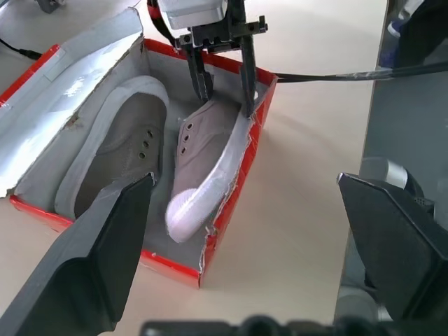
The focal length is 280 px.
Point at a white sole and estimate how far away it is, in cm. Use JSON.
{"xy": [142, 84], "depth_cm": 27.1}
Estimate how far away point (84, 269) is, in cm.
6.2
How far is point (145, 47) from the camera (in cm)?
28.9
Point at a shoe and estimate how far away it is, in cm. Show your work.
Pixel: (123, 143)
Edges: (88, 136), (159, 174)
Size in pixels = sqrt((159 - 88)**2 + (174 - 136)**2) = 81 px
Physical size ~ 7.0 cm
Depth = focal length * physical size / size in pixels = 280 * 7.0 / 81 = 24.2 cm
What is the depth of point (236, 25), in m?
0.215
